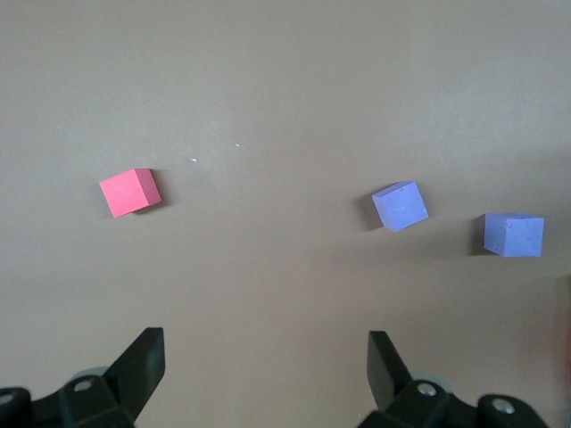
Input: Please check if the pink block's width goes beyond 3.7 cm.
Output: yes
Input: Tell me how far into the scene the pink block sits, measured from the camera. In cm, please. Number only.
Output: 53
